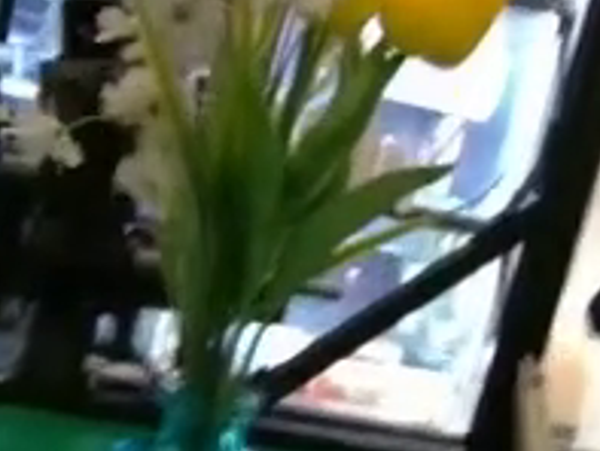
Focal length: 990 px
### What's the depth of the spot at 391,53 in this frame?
The depth is 35.7 centimetres.

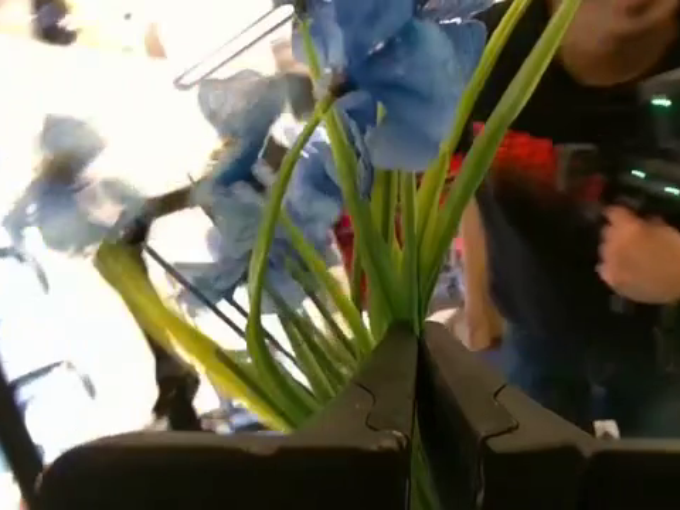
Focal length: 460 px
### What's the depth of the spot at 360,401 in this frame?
The depth is 6.6 centimetres.

